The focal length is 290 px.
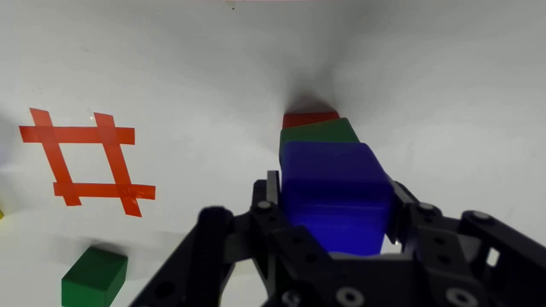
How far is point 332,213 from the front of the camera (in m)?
0.137

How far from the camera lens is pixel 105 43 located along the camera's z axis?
25.1 centimetres

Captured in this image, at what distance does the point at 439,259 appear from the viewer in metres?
0.085

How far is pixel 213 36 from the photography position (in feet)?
0.798

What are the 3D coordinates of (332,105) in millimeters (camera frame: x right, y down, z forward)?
(58, -43, 264)

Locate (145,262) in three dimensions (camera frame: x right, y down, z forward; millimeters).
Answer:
(-156, 139, 370)

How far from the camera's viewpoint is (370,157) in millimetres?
162

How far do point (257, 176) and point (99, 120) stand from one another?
16.4 cm

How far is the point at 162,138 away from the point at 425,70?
0.247 meters

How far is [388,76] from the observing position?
0.249 meters

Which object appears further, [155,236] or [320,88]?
[155,236]

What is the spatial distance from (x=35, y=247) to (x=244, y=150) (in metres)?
0.309

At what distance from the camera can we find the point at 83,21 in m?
0.244

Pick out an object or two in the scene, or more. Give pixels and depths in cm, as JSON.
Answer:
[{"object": "marked zone", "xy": [88, 163], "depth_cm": 30.8}]

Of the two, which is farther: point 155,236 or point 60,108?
point 155,236

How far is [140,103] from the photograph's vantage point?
27.4cm

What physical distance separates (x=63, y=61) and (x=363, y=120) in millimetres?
275

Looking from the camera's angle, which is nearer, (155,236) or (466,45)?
(466,45)
